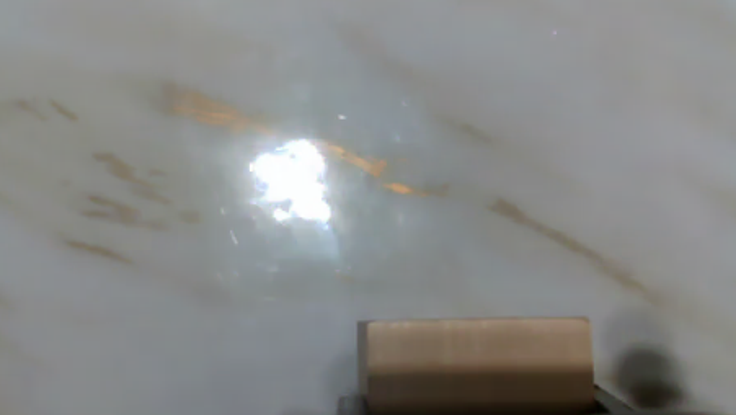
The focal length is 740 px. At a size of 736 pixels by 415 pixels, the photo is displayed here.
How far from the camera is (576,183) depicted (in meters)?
0.327

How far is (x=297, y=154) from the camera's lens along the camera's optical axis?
12.71 inches

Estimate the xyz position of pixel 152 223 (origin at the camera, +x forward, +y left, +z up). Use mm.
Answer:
(317, 93, -7)

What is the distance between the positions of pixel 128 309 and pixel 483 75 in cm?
18.5

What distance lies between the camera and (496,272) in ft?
1.055

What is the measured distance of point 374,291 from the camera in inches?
12.54

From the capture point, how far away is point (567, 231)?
0.325m

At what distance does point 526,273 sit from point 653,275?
55mm

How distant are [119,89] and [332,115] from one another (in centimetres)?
9.3

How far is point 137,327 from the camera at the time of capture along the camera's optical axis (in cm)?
31.3

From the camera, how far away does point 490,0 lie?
333 millimetres

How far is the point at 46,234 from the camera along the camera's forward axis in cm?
31.5

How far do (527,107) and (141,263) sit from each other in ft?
0.597

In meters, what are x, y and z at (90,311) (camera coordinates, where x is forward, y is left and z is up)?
(0.312, 0.119, -0.044)

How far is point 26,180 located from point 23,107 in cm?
3.2

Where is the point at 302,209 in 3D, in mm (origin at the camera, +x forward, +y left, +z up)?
(321, 28, -1)

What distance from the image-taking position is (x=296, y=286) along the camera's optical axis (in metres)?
0.317

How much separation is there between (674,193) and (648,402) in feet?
0.299
